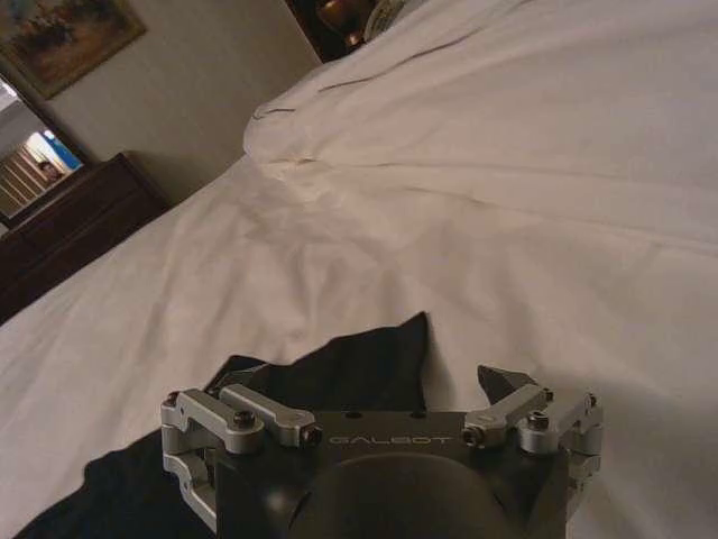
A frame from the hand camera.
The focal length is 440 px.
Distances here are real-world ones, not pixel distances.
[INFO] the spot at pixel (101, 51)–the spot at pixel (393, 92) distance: 310.9 cm
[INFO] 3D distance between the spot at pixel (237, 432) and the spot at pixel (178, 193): 338.6 cm
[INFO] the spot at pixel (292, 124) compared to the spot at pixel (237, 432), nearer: the spot at pixel (237, 432)
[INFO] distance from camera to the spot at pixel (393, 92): 47.9 cm
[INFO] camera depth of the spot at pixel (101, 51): 279.4 cm
